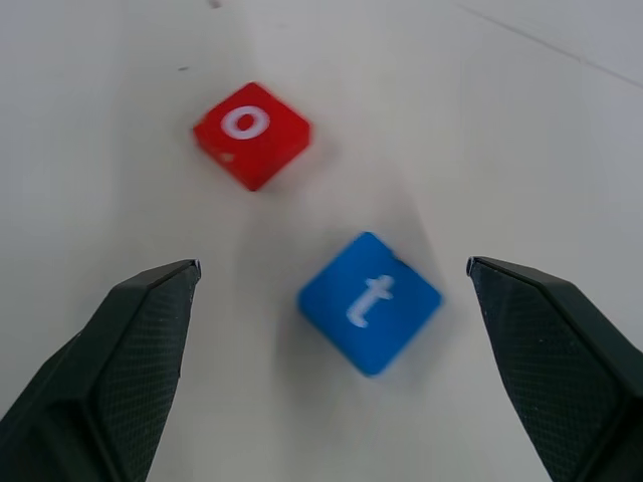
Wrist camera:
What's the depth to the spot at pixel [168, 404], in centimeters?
8 centimeters
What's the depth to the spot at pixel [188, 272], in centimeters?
10 centimeters
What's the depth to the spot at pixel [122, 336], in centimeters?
6 centimeters
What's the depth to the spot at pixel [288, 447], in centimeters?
11 centimeters
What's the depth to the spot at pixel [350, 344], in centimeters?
11 centimeters
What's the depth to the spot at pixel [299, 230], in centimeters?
14 centimeters
